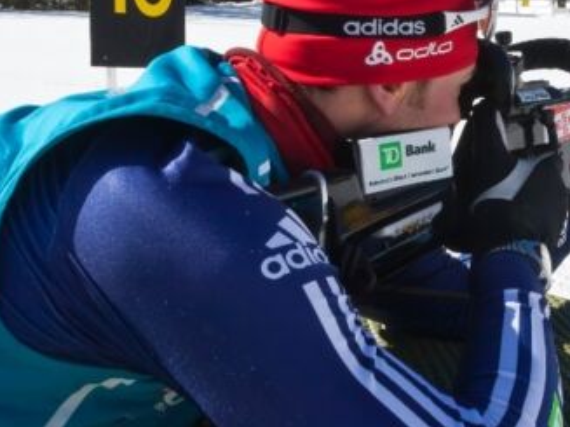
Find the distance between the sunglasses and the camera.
998 millimeters

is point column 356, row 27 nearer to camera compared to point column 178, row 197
Nope

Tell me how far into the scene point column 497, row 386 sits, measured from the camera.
916 millimeters

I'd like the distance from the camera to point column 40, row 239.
806 millimeters

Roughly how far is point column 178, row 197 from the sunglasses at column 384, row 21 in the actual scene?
308 millimeters

